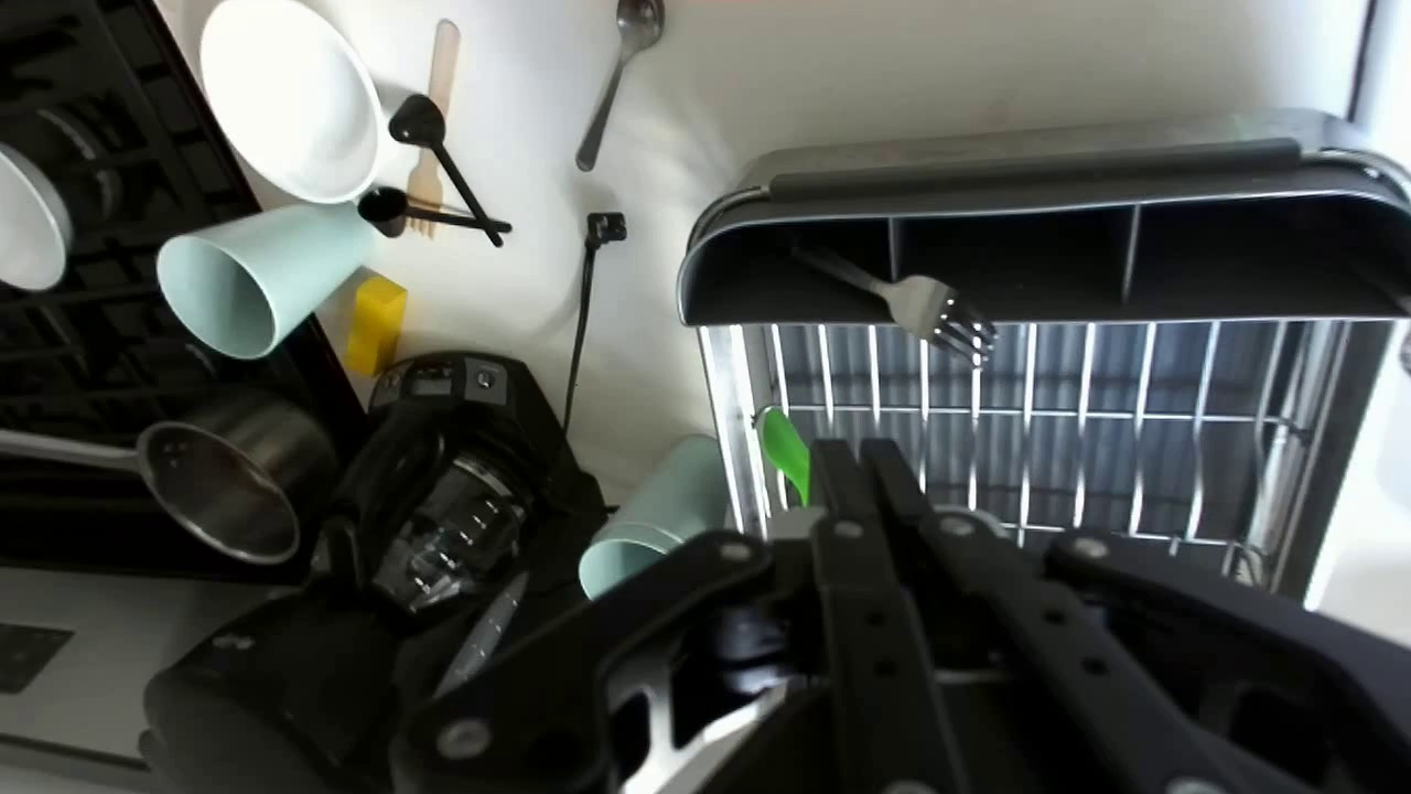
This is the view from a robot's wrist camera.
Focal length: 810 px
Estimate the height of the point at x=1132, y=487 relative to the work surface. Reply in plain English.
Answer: Relative to the work surface, the height of the point at x=1132, y=487 is 4.7 cm.
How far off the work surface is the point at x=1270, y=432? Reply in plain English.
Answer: Measured up from the work surface, the point at x=1270, y=432 is at 4.5 cm.
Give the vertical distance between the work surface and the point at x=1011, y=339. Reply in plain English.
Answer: Measured up from the work surface, the point at x=1011, y=339 is at 4.0 cm.
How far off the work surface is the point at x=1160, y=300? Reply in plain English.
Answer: Relative to the work surface, the height of the point at x=1160, y=300 is 14.7 cm.
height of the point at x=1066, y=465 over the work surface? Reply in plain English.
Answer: Relative to the work surface, the height of the point at x=1066, y=465 is 4.6 cm.
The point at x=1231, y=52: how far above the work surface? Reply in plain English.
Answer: Measured up from the work surface, the point at x=1231, y=52 is at 0.0 cm.
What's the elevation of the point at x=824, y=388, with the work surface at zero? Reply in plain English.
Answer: The point at x=824, y=388 is 4.2 cm above the work surface.
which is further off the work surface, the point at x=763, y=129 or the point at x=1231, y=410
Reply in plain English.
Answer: Of the point at x=763, y=129 and the point at x=1231, y=410, the point at x=1231, y=410 is higher.
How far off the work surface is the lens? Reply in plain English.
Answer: The camera is 49.0 cm above the work surface.
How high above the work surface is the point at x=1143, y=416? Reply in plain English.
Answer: The point at x=1143, y=416 is 4.8 cm above the work surface.
